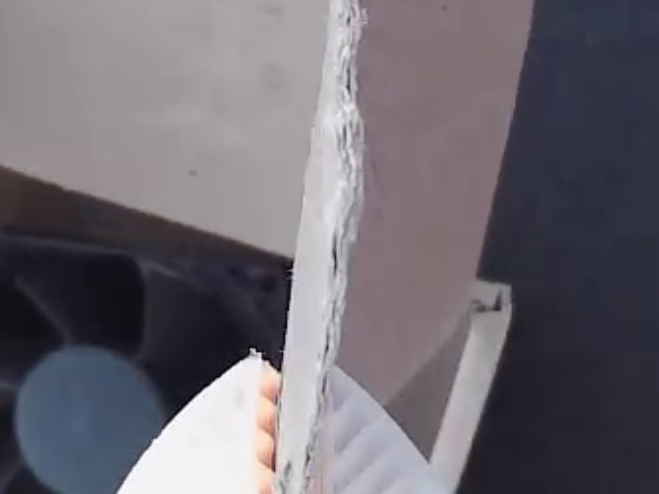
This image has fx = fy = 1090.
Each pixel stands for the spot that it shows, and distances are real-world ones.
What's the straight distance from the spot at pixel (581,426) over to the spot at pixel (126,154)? Somewhere around 5.6in.
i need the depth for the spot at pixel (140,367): Estimated at 10.3in.
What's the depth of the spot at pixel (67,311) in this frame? Estimated at 10.5in.
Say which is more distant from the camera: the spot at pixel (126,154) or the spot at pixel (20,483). I'd go with the spot at pixel (20,483).
